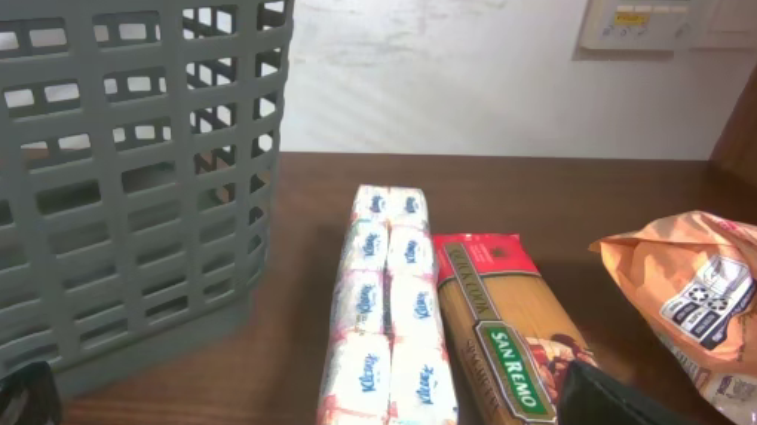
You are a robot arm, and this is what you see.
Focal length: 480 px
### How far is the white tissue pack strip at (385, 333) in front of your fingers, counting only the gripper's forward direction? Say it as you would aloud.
five inches

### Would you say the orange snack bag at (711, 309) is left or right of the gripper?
right

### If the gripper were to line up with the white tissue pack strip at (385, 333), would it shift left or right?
right

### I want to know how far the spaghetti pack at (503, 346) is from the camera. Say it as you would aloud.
twelve inches

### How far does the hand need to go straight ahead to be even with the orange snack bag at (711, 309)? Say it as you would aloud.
six inches

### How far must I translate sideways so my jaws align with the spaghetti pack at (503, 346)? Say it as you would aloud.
five inches to the right

